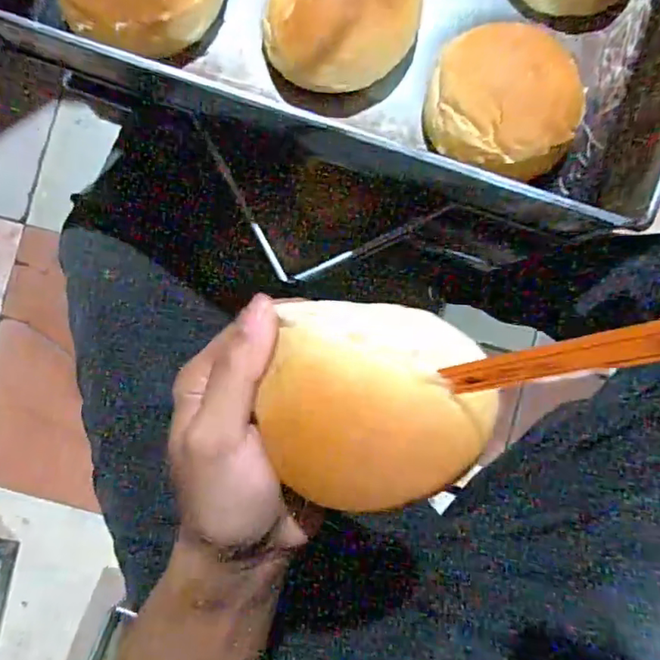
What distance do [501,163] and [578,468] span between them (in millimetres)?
262

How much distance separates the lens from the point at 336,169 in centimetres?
38.2

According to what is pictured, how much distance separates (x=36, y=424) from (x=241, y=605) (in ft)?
2.63

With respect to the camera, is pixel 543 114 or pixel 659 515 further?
pixel 659 515

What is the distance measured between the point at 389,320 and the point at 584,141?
0.856 ft

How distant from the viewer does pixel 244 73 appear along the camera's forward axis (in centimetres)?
37.7

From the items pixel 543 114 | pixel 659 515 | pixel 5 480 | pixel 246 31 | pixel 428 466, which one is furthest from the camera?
pixel 5 480

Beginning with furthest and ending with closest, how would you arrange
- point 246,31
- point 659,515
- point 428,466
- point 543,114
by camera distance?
point 659,515, point 246,31, point 543,114, point 428,466

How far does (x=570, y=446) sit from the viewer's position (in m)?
0.48

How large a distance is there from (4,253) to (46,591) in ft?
1.82

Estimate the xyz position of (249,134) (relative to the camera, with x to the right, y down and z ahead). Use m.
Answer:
(-0.056, -0.132, 0.383)

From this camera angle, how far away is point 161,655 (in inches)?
10.76

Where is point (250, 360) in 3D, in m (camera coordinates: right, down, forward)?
(-0.031, 0.012, 0.221)

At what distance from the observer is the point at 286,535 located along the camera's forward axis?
0.25 meters

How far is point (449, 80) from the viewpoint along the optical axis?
35.3 centimetres

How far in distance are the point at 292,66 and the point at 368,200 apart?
0.10m

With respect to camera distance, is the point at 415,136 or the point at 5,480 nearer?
the point at 415,136

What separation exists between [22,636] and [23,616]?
0.04 metres

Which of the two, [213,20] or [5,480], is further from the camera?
[5,480]

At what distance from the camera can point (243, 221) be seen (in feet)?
1.27

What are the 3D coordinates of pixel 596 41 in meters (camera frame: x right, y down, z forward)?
(0.177, -0.193, 0.395)

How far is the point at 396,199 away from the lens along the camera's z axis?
1.250 feet

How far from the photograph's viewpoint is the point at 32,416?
91.1cm
